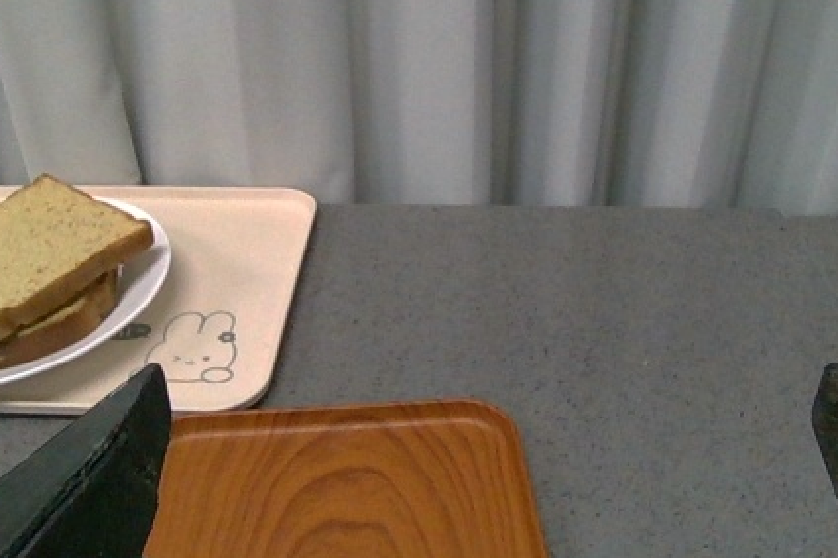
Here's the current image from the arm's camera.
Input: displacement to the orange tray at [325, 537], fingertip origin, gripper axes
Answer in centimetres. No need to be exact. Tell me briefly.
Output: 5 cm left, 28 cm down and 19 cm forward, relative to the hand.
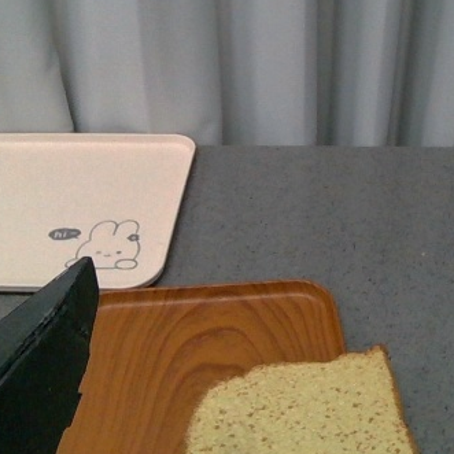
Input: displacement to the orange tray at [165, 343], fingertip origin, gripper axes
Answer in centimetres. No need to be exact. Tell me briefly.
Output: 9 cm left, 28 cm down and 22 cm forward, relative to the hand.
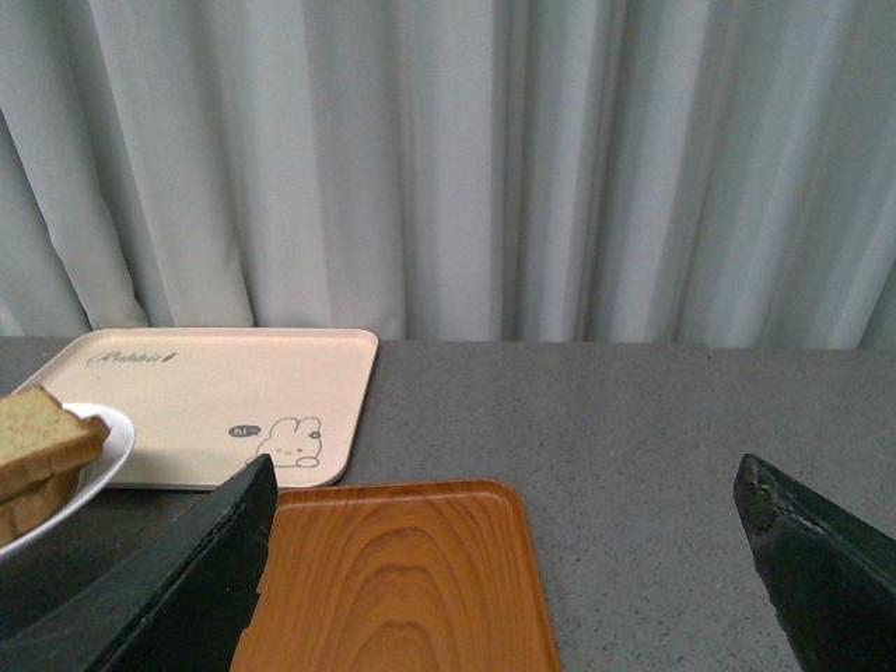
Input: displacement to the orange tray at [387, 577], fingertip origin, gripper axes
Answer in centimetres. No need to be exact. Tell me briefly.
Output: 5 cm left, 28 cm down and 19 cm forward, relative to the hand.
